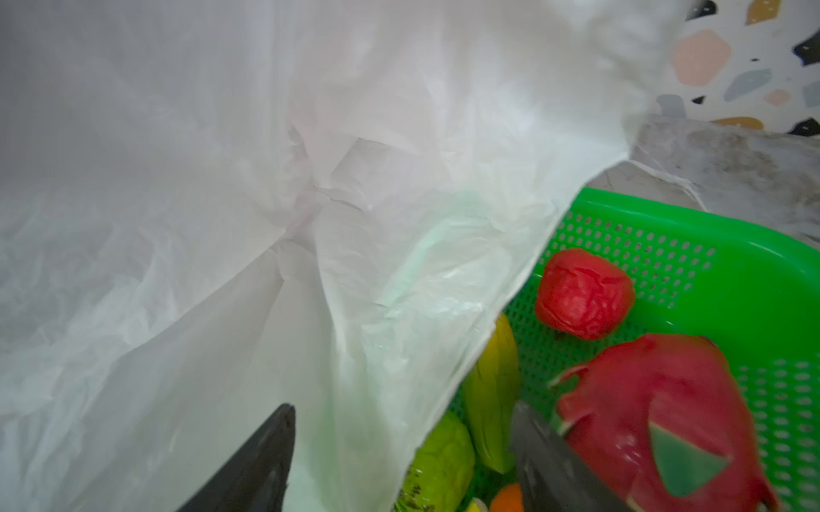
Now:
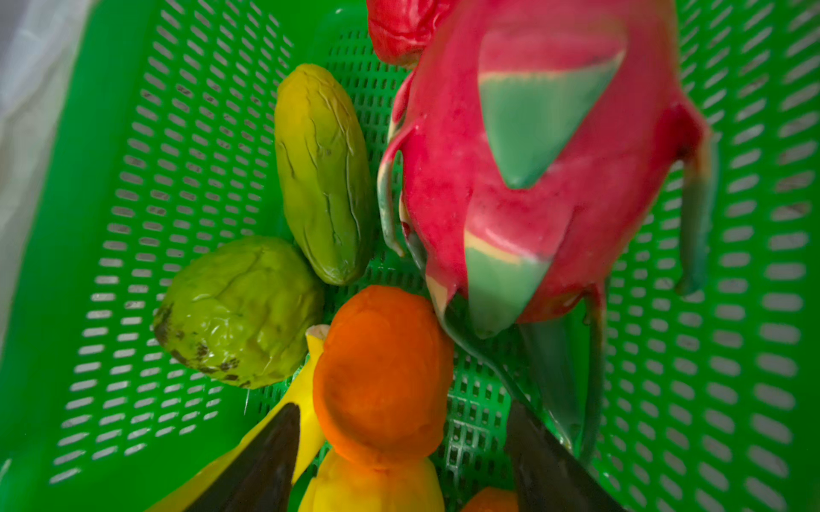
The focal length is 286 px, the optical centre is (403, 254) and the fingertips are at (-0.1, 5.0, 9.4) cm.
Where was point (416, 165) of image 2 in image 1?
[590, 434]
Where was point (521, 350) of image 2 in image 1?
out of view
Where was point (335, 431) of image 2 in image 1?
out of view
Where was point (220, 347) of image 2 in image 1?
[427, 493]
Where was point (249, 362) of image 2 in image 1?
[439, 509]
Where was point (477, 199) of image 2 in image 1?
[640, 481]
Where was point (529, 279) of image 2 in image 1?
out of view
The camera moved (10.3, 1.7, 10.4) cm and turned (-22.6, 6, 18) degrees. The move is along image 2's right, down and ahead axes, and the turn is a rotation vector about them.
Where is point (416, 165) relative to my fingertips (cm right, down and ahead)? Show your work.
In image 1: (590, 434)
Lens distortion: small
With the camera's turn undone = (590, 434) rotated by (22.6, -6, -18) degrees = (555, 249)
Parallax in x = 555 − 416 = 139 px
Pixels from centre = 555 − 403 = 152 px
Depth = (focal length × move right − pixels from centre × move ahead) ÷ parallax = (286 × 10.3 − 152 × 10.4) ÷ 139 = (2945.8 − 1580.8) ÷ 139 = 1365 ÷ 139 = 9.8 cm
Right of the camera ≈ 0.4 cm
Down from the camera ≈ -2.9 cm
From the fingertips = (right, down, depth) − fingertips = (0.4, -2.9, 9.8) − (-0.1, 5.0, 9.4) = (0.5, -7.9, 0.4) cm
Would closing now pinch that exact spot? no
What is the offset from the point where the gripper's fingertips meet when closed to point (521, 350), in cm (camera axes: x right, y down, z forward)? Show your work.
In image 1: out of view, so can't triangulate
Depth by eye ≈ 15.3 cm
Right of the camera ≈ 6.3 cm
Down from the camera ≈ 4.8 cm
From the fingertips = (right, down, depth) − fingertips = (6.3, 4.8, 15.3) − (-0.1, 5.0, 9.4) = (6.4, -0.2, 5.9) cm
Would closing now pinch that exact spot? no
